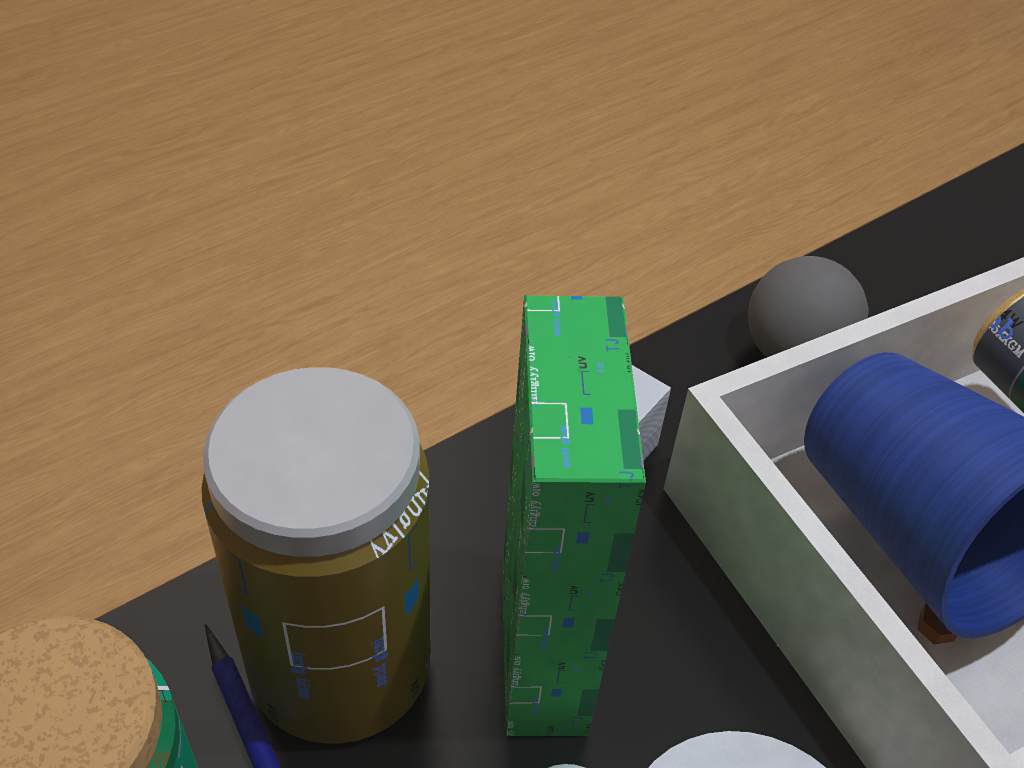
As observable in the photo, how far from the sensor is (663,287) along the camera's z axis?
171.2 cm

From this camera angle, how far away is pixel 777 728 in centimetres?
49.8

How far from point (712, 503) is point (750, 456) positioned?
1.81 inches

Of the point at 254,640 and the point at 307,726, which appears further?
the point at 307,726

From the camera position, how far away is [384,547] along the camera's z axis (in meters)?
0.389

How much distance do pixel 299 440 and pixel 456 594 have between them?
0.165m

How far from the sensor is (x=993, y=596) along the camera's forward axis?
0.502 m

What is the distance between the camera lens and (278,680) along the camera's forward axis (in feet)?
1.459

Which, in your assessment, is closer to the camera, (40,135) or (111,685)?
(111,685)

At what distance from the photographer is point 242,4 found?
2.131 m

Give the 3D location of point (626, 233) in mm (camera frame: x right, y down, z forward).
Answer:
(171, -225, 1784)

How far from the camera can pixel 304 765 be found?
0.478 meters

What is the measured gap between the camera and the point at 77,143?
1858 mm

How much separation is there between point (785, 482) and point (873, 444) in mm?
40

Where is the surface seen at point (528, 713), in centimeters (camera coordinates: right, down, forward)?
(0.7, 13.1, 47.4)

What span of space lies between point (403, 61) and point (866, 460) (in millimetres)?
1690

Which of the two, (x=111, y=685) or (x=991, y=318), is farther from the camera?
(x=991, y=318)
